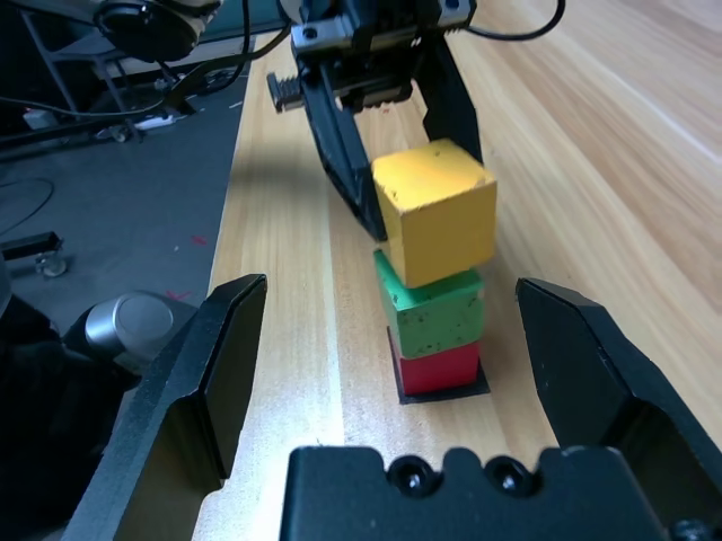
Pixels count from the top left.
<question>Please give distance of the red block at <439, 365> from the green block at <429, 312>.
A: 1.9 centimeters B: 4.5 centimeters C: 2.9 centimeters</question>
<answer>B</answer>
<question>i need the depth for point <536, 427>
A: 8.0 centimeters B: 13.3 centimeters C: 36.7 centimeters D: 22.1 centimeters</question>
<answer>D</answer>
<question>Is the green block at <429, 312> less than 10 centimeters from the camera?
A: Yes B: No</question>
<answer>B</answer>
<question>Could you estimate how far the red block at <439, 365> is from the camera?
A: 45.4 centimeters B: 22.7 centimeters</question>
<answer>B</answer>
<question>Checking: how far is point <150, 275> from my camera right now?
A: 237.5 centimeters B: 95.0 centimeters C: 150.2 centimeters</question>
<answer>C</answer>
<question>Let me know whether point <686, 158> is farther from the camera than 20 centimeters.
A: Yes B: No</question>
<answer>A</answer>
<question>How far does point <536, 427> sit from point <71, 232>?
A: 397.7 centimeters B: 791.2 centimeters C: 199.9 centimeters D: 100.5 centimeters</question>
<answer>C</answer>
